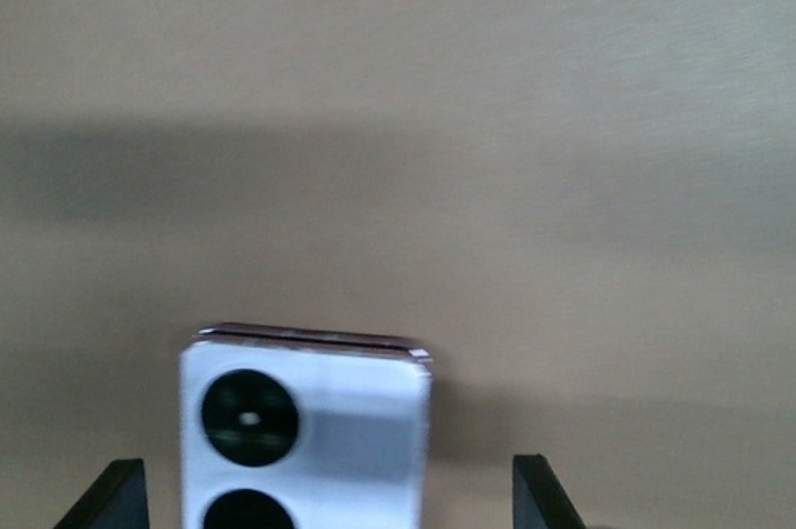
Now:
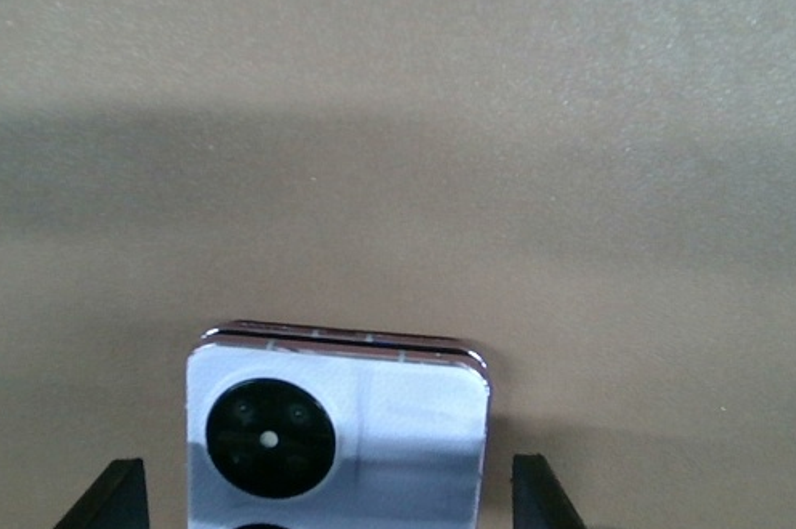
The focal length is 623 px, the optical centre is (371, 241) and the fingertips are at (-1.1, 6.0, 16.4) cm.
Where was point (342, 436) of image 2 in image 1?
[307, 416]
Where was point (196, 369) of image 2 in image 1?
[188, 361]
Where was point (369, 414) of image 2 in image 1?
[328, 398]
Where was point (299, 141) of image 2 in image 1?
[290, 151]
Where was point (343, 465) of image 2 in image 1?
[308, 439]
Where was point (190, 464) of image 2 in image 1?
[184, 439]
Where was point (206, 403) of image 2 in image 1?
[196, 389]
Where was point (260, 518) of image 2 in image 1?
[242, 484]
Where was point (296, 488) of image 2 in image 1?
[270, 458]
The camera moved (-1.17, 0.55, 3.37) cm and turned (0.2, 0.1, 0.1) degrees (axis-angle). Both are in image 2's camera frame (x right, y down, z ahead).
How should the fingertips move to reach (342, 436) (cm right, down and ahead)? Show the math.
Same point in image 1: (307, 416)
Lens distortion: small
With the camera's turn undone = (307, 416) rotated by (-0.2, -0.1, -0.1) degrees = (306, 418)
Shift in x = 306 - 342 = -36 px
Pixels from centre = 306 - 371 = -65 px
Depth = (focal length * move right - pixels from centre * move ahead) / shift = (623 * (-1.17) - (-65) * 3.37) / (-36) = (-728.91 - (-219.05)) / (-36) = -509.86 / (-36) = 14.2 cm
Right of the camera = (x - centre x) * depth / focal length = (342 - 371) * 14.2 / 623 = -0.7 cm
Down from the camera = (y - centre y) * depth / focal length = (436 - 241) * 14.2 / 623 = 4.4 cm
From the fingertips = (right, down, depth) - fingertips = (-0.7, 4.4, 14.2) - (-1.1, 6.0, 16.4) = (0.4, -1.6, -2.2) cm
Between the fingers? maybe
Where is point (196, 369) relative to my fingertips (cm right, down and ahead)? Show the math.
Same point in image 1: (188, 361)
Lens distortion: small
With the camera's turn undone = (188, 361) rotated by (-0.2, -0.1, -0.1) degrees = (187, 364)
Shift in x = 187 - 196 = -9 px, too small to triangulate
Depth: about 14.4 cm
Right of the camera = (x - centre x) * depth / focal length = (196 - 371) * 14.4 / 623 = -4.0 cm
Down from the camera = (y - centre y) * depth / focal length = (369 - 241) * 14.4 / 623 = 3.0 cm
From the fingertips = (right, down, depth) - fingertips = (-4.0, 3.0, 14.4) - (-1.1, 6.0, 16.4) = (-2.9, -3.0, -2.0) cm
Between the fingers? no
